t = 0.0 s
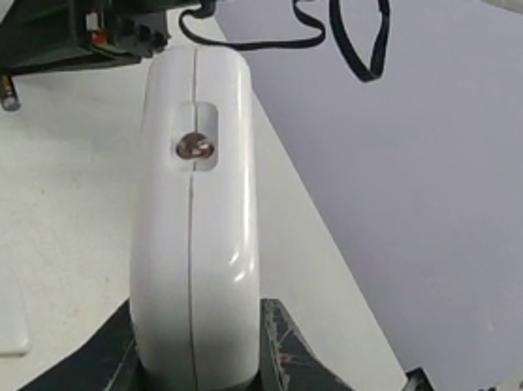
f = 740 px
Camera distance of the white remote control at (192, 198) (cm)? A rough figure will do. 10 cm
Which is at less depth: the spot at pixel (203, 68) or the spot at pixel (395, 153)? the spot at pixel (203, 68)
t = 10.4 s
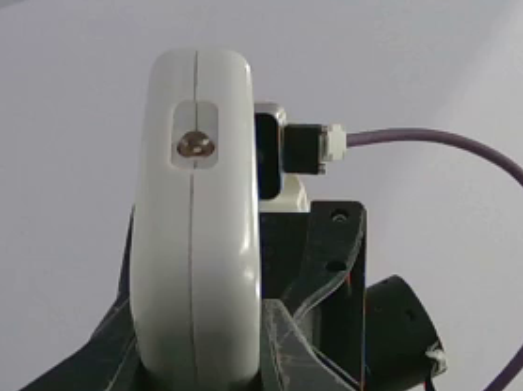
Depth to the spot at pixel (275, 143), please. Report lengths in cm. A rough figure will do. 34 cm
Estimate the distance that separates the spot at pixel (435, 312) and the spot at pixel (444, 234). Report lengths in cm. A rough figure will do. 10 cm
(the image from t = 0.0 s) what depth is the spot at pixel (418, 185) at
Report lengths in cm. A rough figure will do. 83 cm
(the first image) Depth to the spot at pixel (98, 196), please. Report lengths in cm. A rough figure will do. 48 cm
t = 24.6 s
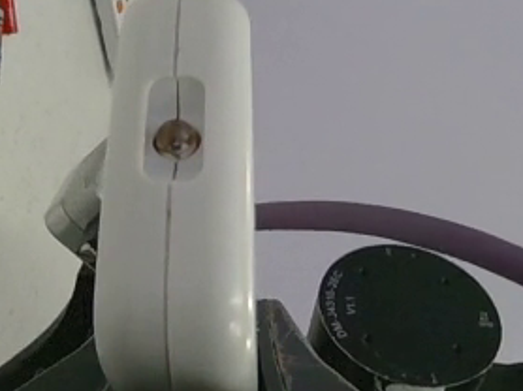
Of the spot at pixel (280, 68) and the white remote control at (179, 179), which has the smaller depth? the white remote control at (179, 179)
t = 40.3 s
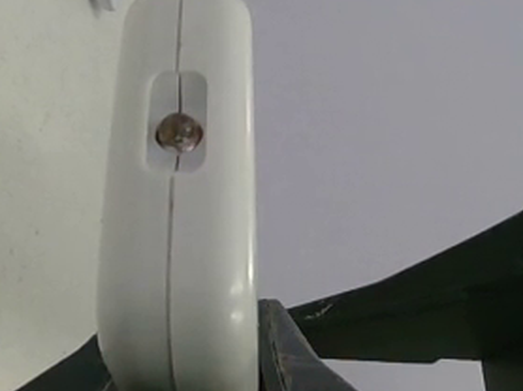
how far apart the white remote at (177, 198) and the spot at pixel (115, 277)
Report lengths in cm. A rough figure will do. 1 cm
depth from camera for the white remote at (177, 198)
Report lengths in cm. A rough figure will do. 8 cm
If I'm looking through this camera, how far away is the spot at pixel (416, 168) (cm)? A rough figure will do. 86 cm
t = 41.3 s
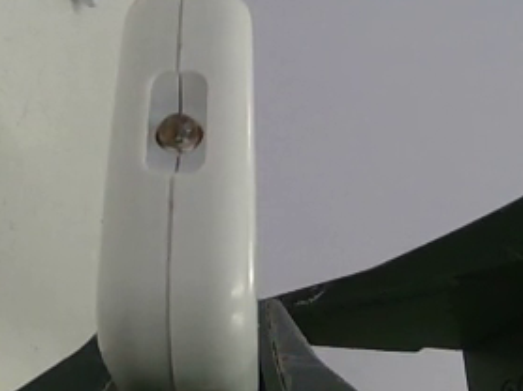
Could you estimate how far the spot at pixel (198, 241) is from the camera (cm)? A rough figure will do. 7 cm
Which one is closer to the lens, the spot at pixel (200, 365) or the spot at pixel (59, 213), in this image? the spot at pixel (200, 365)
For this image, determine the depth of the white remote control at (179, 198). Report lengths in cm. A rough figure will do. 8 cm
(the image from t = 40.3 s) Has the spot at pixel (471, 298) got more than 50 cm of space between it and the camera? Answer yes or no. no
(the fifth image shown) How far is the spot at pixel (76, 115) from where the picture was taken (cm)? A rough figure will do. 59 cm
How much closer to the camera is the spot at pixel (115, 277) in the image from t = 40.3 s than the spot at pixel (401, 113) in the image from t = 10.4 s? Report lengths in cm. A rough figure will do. 91 cm
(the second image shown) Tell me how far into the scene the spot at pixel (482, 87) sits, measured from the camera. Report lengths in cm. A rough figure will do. 101 cm
